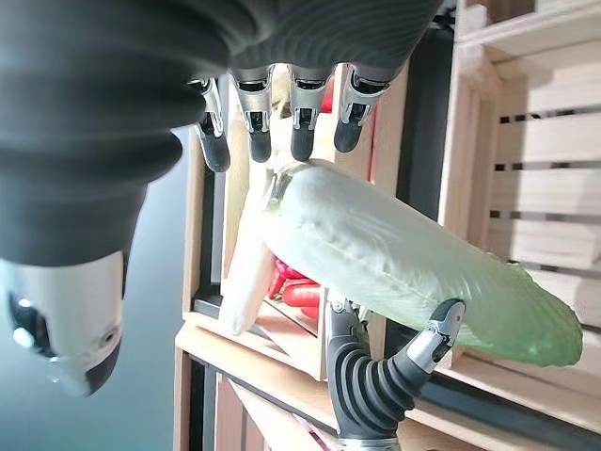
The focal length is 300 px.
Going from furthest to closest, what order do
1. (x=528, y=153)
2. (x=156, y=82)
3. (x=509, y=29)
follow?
(x=528, y=153) > (x=509, y=29) > (x=156, y=82)

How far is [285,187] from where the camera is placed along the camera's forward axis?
0.16 m

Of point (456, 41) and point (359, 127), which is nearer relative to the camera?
point (359, 127)

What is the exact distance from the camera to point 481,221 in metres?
0.52

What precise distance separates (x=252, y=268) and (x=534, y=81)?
21.51 inches

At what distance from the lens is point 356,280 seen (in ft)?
0.69

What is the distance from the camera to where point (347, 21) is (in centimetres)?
7.1

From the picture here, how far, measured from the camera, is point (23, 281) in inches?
2.26

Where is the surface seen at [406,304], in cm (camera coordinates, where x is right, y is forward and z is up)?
(8.0, 22.5, -6.0)

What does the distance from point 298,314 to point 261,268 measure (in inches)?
4.77

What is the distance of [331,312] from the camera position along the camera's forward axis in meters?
0.31

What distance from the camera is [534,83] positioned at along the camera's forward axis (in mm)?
491

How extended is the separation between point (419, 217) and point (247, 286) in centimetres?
37.3

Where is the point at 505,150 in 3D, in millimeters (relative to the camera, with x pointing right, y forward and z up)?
(337, 515, 123)

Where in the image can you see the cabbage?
(404, 263)

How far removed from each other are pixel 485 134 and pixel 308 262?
1.550ft

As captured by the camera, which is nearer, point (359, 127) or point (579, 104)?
point (359, 127)

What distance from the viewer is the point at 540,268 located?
18.98 inches
